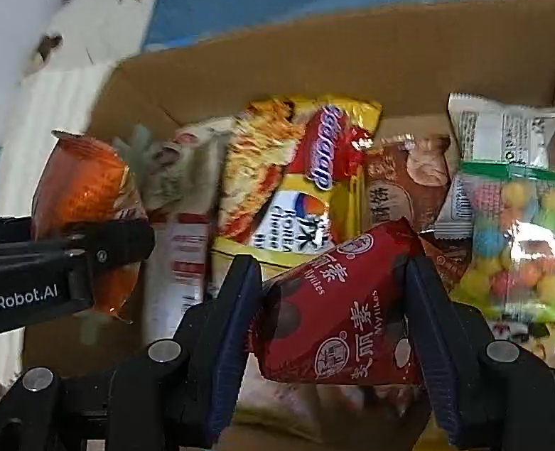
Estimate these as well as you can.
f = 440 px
- viewer distance to the yellow noodle bag at x=278, y=182 (inches): 11.6
- the red packet at x=340, y=312 range from camera (inches): 4.3
- lens-to-spot at x=494, y=83 distance (inches): 10.0
- estimated depth of the spot at x=85, y=189 (inches): 6.9
- farthest of the spot at x=522, y=226 and the spot at x=141, y=336: spot at x=141, y=336
- closer to camera (the spot at x=502, y=216 vs the spot at x=441, y=188): spot at x=502, y=216
- the spot at x=349, y=24 range from camera (inches): 9.4
